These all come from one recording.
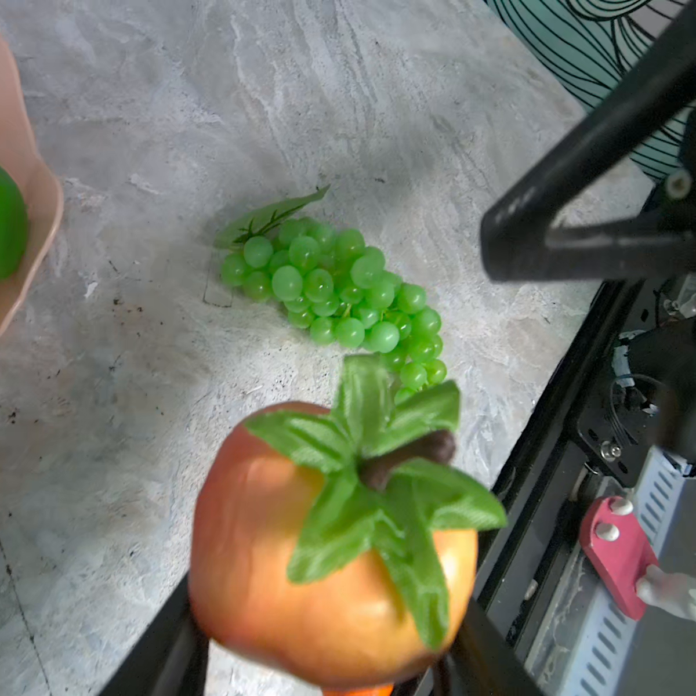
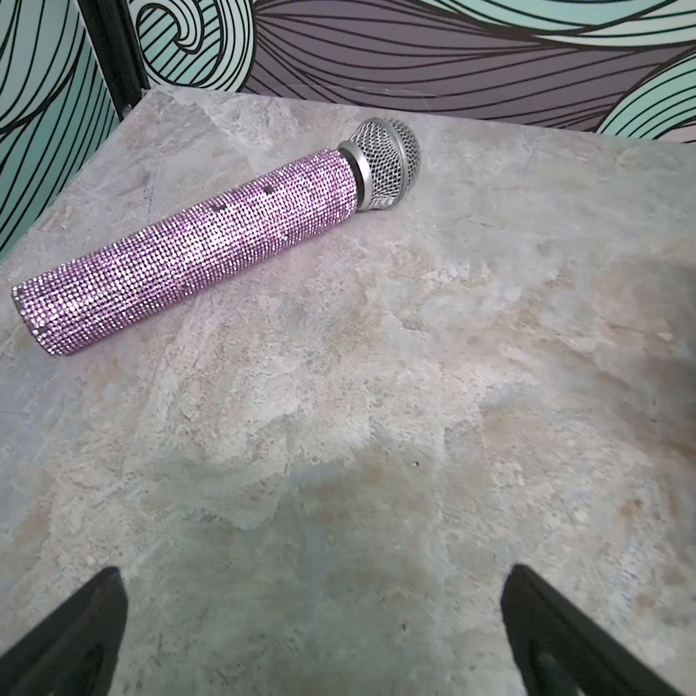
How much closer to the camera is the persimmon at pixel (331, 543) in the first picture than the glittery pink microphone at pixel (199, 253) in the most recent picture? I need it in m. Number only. 0.143
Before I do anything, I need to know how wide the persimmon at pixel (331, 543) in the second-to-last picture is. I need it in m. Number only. 0.049
